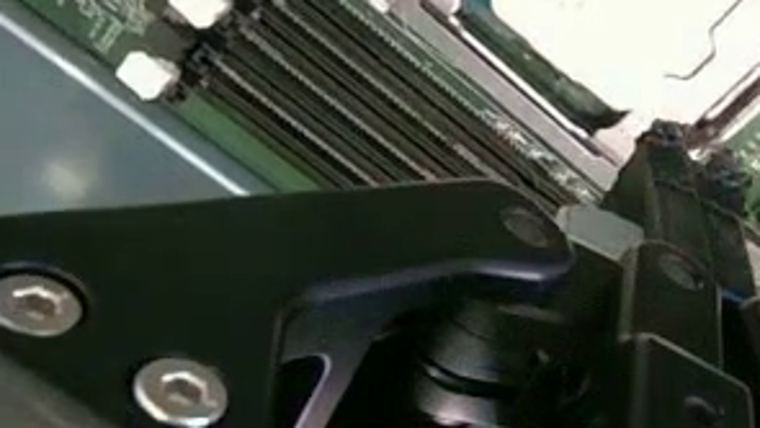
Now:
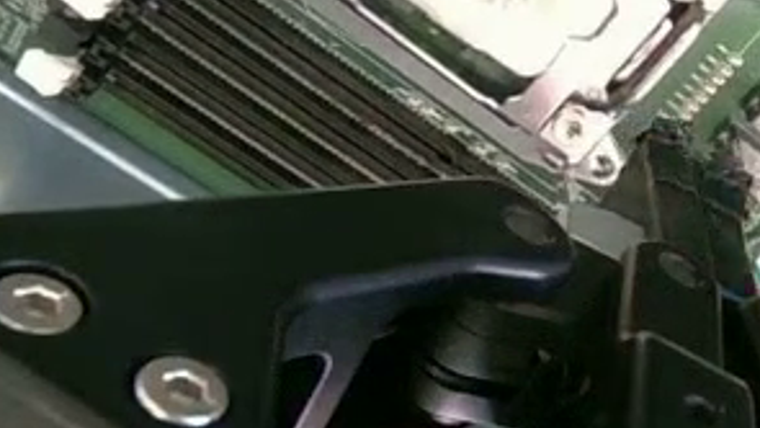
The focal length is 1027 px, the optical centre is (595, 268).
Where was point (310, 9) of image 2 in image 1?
[410, 29]
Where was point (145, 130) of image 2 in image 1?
[230, 135]
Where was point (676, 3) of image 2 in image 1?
out of view
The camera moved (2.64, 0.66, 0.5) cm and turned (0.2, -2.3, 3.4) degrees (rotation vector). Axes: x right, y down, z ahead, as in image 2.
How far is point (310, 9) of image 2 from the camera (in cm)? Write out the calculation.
Same point in image 1: (410, 29)
Lens distortion: small
Without the rotation = (410, 29) rotated by (-0.2, 2.3, -3.4) degrees = (439, 44)
Shift in x = 439 − 310 = 129 px
Pixels from centre = 439 − 595 = -156 px
Depth = (focal length × move right − pixels from centre × move ahead) / shift = (1027 × 2.64 − (-156) × 0.5) / 129 = (2711.28 − (-78)) / 129 = 2789.28 / 129 = 21.6 cm
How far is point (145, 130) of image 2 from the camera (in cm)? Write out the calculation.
Same point in image 1: (230, 135)
Lens distortion: small
Without the rotation = (230, 135) rotated by (-0.2, 2.3, -3.4) degrees = (269, 161)
Shift in x = 269 − 145 = 124 px
Pixels from centre = 269 − 595 = -326 px
Depth = (focal length × move right − pixels from centre × move ahead) / shift = (1027 × 2.64 − (-326) × 0.5) / 124 = (2711.28 − (-163)) / 124 = 2874.28 / 124 = 23.2 cm
